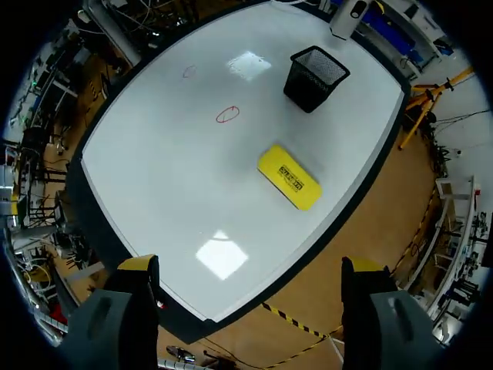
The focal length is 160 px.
The longest side of the yellow eraser is approximately 11 centimetres.
